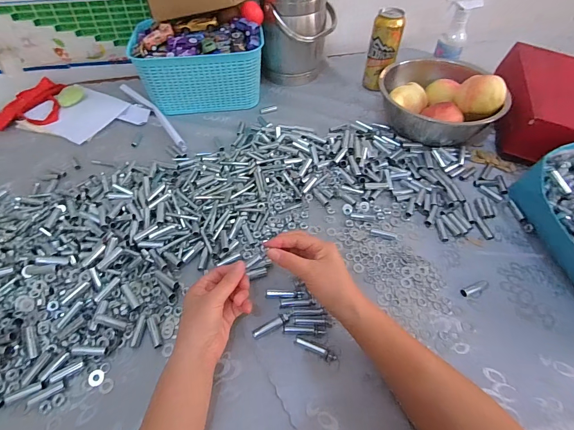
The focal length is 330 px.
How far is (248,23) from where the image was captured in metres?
0.65

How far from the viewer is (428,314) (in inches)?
18.05

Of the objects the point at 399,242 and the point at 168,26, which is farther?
the point at 168,26

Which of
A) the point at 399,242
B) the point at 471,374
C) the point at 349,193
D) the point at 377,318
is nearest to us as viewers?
the point at 377,318

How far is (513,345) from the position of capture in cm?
43.5

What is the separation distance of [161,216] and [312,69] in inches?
20.96

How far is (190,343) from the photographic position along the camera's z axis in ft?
1.16

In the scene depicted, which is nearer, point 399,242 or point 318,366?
point 318,366

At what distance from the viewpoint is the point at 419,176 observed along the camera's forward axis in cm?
60.7

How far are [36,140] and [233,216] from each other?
0.50m

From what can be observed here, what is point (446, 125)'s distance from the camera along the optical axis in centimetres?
61.8

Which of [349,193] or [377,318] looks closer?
[377,318]

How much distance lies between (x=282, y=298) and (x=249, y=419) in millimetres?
146

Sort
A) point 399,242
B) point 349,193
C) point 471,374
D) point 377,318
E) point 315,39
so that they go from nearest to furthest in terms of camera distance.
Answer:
point 377,318 → point 471,374 → point 399,242 → point 349,193 → point 315,39

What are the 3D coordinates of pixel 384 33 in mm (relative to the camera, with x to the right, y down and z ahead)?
(208, -390, 691)

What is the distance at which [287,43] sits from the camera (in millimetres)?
750

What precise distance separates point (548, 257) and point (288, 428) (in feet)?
1.47

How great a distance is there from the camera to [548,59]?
70.1 centimetres

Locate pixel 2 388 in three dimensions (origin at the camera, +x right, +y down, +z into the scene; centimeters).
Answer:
(-33.7, 20.4, 38.5)

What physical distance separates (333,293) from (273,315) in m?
0.11

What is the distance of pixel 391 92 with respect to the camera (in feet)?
2.21

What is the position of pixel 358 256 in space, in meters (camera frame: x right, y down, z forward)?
(0.108, 0.062, 0.509)

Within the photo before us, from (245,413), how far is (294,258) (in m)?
0.18
